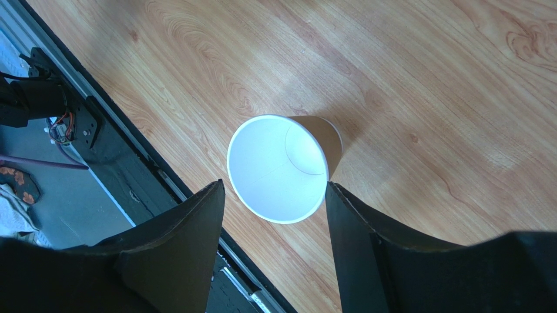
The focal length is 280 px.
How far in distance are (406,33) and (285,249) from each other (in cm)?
26.9

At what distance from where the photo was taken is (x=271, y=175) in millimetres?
271

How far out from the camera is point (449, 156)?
0.788ft

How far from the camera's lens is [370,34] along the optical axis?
245 millimetres

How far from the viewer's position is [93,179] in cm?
52.2

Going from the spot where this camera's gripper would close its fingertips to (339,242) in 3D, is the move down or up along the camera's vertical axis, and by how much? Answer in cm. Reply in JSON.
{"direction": "down", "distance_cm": 1.9}

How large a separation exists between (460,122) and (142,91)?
15.43 inches

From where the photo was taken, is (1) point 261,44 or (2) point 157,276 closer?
(2) point 157,276

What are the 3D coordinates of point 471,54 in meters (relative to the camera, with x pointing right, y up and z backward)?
(0.152, 0.079, -0.215)

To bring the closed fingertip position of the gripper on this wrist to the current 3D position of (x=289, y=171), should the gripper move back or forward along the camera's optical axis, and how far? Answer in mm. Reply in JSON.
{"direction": "forward", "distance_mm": 148}

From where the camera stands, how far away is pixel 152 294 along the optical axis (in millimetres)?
66

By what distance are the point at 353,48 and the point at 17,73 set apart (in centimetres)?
66.4

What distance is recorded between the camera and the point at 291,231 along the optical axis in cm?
34.1

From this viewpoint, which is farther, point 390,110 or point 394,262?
point 390,110

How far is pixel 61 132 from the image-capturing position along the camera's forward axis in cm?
52.0

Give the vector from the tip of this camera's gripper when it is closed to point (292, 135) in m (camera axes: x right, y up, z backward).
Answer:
(0.019, 0.039, -0.154)

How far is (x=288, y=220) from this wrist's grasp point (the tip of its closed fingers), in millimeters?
79

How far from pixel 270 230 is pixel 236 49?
0.220 metres

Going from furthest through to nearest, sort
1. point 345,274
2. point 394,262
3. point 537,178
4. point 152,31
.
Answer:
point 152,31 → point 537,178 → point 345,274 → point 394,262

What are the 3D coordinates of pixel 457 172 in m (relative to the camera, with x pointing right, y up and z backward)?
(0.158, -0.015, -0.240)

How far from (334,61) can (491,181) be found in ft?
0.554

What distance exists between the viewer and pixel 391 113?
25.3 centimetres

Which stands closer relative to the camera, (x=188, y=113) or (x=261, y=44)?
(x=261, y=44)

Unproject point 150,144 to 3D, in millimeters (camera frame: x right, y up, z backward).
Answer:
(-192, 17, -433)

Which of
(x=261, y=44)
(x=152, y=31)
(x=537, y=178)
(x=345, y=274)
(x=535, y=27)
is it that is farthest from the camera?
(x=152, y=31)

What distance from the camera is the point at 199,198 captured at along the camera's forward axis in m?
0.117

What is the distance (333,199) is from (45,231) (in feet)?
2.783
